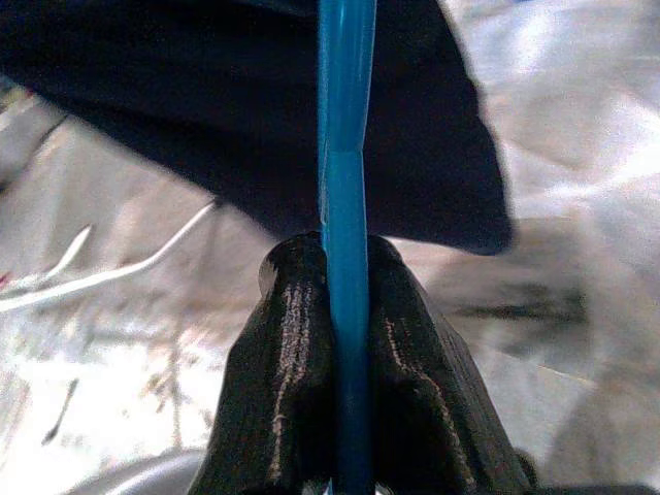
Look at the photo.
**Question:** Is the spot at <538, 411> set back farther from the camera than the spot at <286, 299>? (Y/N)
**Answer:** Y

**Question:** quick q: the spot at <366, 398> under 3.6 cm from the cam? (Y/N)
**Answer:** N

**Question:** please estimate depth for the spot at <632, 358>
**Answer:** 55 cm

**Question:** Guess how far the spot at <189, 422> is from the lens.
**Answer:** 88 cm

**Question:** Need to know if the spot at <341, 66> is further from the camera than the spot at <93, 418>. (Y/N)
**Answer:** N

